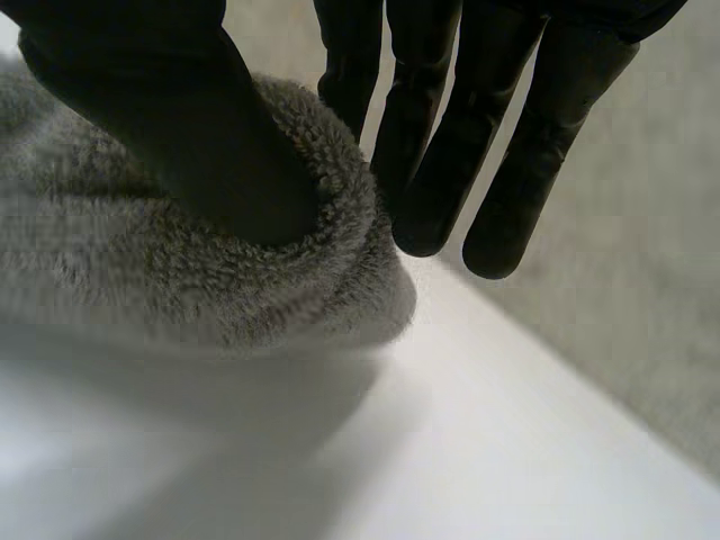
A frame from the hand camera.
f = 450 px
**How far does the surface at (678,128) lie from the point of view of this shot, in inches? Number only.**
20.0

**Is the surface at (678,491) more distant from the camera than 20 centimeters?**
yes

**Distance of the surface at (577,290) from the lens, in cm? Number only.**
57.4

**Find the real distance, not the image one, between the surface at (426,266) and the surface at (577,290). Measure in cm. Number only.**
19.8

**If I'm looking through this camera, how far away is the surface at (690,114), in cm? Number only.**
50.1

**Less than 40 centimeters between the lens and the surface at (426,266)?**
no

